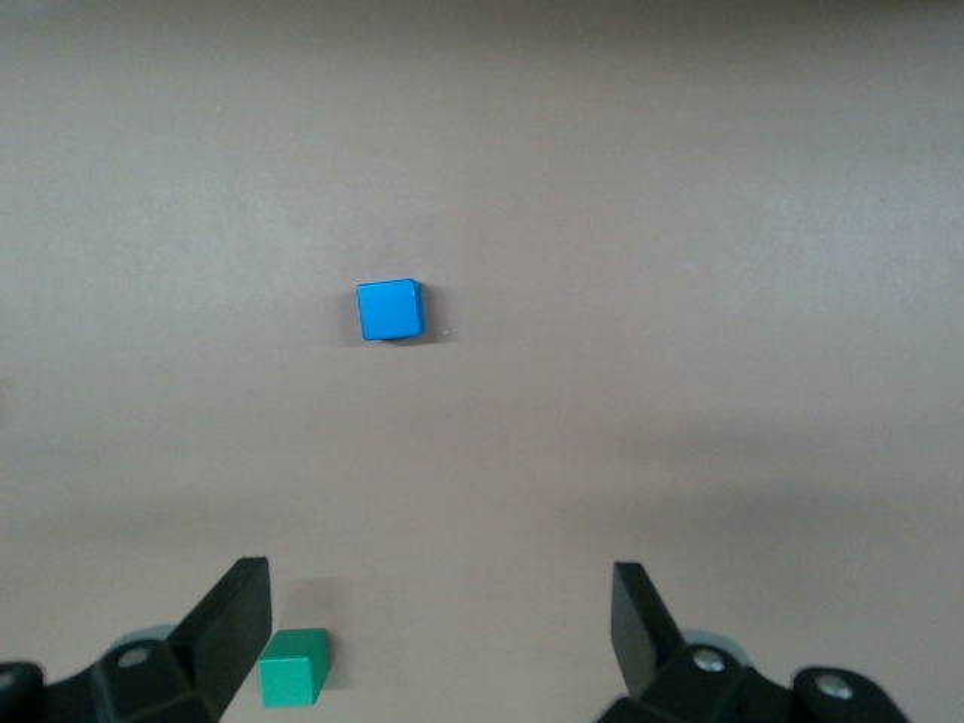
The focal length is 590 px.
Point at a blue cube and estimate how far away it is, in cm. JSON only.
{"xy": [389, 305], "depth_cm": 50.6}
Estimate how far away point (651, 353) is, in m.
0.548
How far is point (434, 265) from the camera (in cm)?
54.3
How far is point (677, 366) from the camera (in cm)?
54.9
